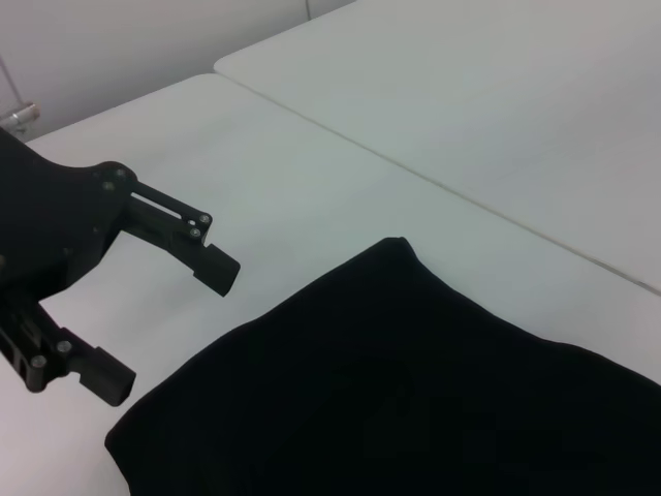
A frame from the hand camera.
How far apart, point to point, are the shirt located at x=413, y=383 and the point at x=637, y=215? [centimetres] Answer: 22cm
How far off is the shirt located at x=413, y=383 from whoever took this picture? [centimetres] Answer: 36cm
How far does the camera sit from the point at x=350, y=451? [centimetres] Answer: 33cm
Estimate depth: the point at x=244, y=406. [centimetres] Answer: 35cm
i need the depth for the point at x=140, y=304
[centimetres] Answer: 45cm
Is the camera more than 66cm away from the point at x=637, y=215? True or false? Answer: False
